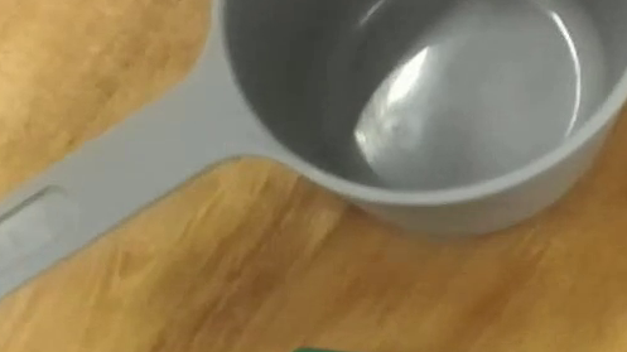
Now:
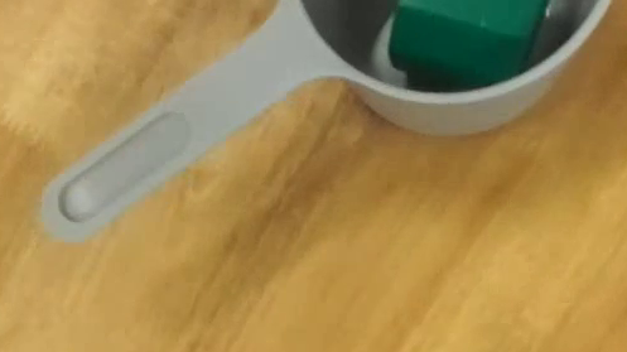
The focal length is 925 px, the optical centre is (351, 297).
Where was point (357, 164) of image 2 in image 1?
[316, 258]
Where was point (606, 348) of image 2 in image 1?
out of view
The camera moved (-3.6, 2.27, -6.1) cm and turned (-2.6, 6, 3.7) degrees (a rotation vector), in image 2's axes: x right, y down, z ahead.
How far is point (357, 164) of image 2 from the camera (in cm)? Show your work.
Same point in image 1: (316, 258)
Lens distortion: small
Corrected for the turn = (316, 258) rotated by (2.6, -6, -3.7) degrees = (214, 221)
Parallax in x = 214 - 357 = -143 px
Pixels from centre = 214 - 351 = -137 px
Depth = (focal length × move right - pixels from centre × move ahead) / parallax = (925 × (-3.6) - (-137) × (-6.1)) / (-143) = (-3330 - 835.7) / (-143) = -4165.7 / (-143) = 29.1 cm
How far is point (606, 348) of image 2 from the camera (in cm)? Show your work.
Same point in image 1: out of view, so can't triangulate
Estimated depth ≈ 27.7 cm
